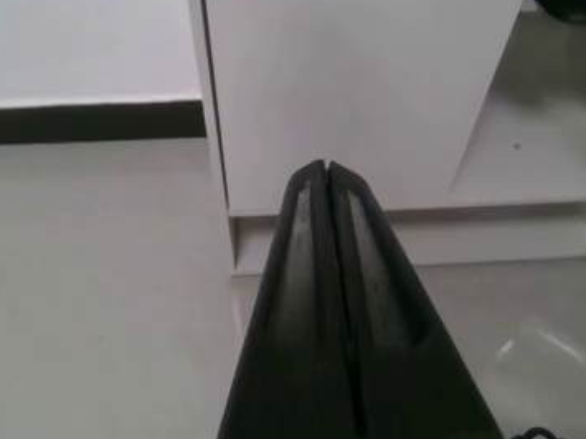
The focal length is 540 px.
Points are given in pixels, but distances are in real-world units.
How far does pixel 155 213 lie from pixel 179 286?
9.9 centimetres

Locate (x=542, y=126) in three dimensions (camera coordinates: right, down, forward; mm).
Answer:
(256, -96, 557)

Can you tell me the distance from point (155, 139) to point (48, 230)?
0.171 m

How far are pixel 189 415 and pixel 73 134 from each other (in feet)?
1.226

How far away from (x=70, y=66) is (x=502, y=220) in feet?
1.728

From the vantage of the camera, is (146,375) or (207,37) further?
(146,375)

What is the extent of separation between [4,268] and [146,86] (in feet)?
0.850

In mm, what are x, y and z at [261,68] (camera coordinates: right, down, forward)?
(-22, -102, 364)

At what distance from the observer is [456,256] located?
0.609 m

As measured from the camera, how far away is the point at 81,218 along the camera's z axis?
62.0 centimetres

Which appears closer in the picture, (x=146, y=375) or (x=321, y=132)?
(x=321, y=132)

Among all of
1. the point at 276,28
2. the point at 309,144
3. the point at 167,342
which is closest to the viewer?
the point at 276,28

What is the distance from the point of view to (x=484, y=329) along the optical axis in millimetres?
573

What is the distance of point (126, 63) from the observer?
23.94 inches

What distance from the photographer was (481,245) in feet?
2.021

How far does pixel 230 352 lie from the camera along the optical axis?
54.6 cm

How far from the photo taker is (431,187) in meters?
0.487

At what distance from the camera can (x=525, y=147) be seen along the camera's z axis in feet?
1.782

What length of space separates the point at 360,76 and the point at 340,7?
0.058m

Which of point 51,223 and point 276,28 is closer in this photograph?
point 276,28

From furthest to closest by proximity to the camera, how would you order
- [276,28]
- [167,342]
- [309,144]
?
1. [167,342]
2. [309,144]
3. [276,28]

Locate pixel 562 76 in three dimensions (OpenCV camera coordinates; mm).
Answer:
(296, -157, 593)

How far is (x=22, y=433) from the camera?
494 mm
